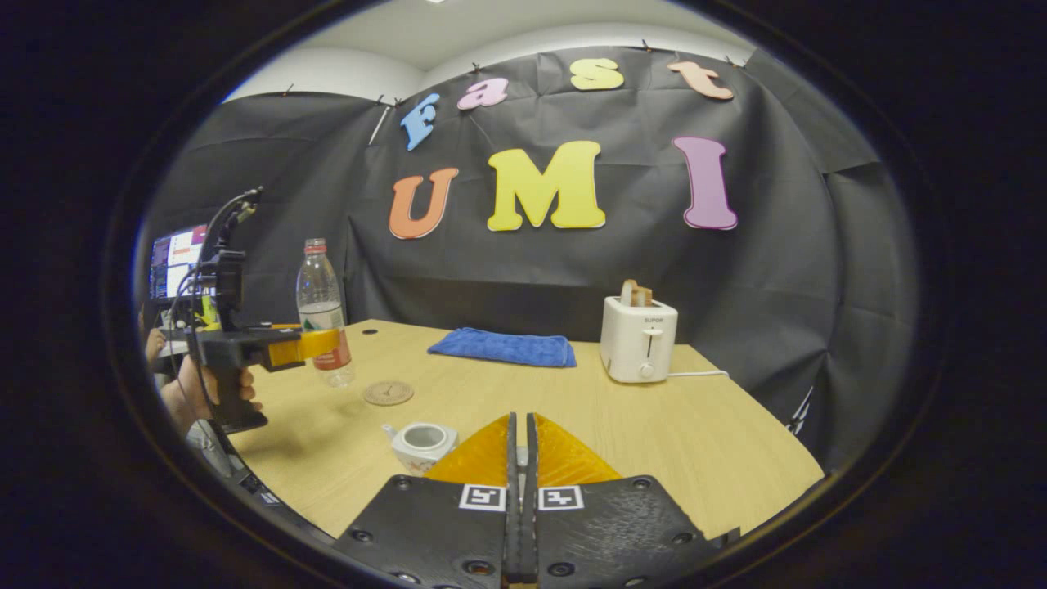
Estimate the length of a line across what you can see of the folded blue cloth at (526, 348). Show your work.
Actual span ~ 34.3 cm
Edge pixels: (440, 341), (574, 353)
Apparent span = sqrt((574 - 440)**2 + (353 - 341)**2) = 135 px
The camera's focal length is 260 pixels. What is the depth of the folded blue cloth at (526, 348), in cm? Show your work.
Distance from the camera = focal length * actual span / apparent span = 260 * 34.3 / 135 = 66.1 cm
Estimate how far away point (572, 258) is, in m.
0.678
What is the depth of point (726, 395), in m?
0.343
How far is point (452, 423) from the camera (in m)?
0.326
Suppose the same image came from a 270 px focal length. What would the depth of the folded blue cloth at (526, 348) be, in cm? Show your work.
Distance from the camera = focal length * actual span / apparent span = 270 * 34.3 / 135 = 68.6 cm
